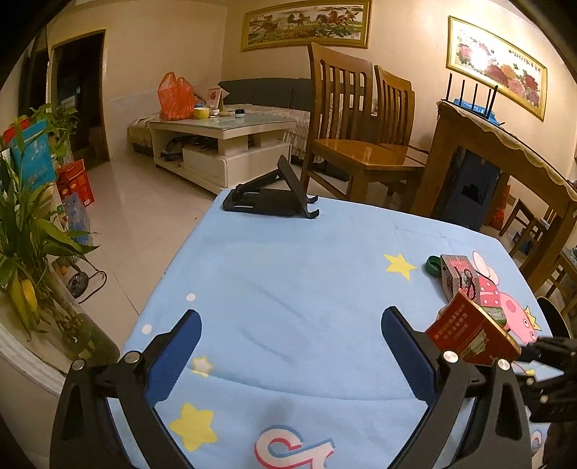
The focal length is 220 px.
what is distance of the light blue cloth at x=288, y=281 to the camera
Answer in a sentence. The camera is separated from the light blue cloth at x=288, y=281 by 23.6 cm.
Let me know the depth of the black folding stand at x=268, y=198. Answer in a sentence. The camera sees the black folding stand at x=268, y=198 at a depth of 34.5 cm.
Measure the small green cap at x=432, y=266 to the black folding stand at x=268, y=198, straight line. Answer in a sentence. Measured point to point, the small green cap at x=432, y=266 and the black folding stand at x=268, y=198 are 26.7 cm apart.
